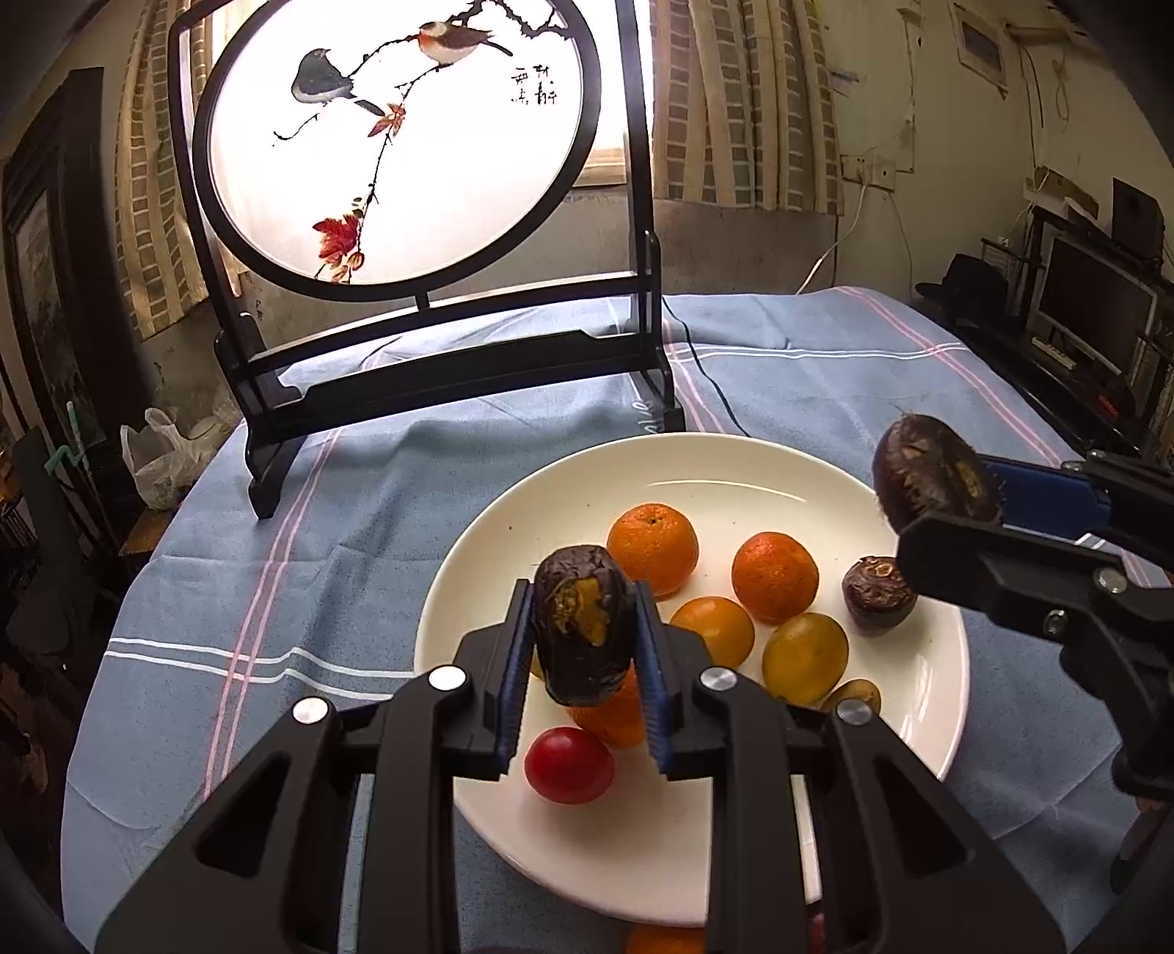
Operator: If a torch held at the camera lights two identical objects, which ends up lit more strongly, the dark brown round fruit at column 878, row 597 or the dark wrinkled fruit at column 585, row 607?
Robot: The dark wrinkled fruit.
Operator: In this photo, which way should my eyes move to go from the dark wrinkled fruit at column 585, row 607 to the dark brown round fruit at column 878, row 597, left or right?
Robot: Right.
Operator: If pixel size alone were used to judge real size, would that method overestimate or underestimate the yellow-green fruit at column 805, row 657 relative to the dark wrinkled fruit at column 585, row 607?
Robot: Underestimate.
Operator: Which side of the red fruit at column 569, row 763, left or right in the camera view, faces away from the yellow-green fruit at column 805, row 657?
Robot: Left.
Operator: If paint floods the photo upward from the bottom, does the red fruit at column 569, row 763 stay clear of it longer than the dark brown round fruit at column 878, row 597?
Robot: No.
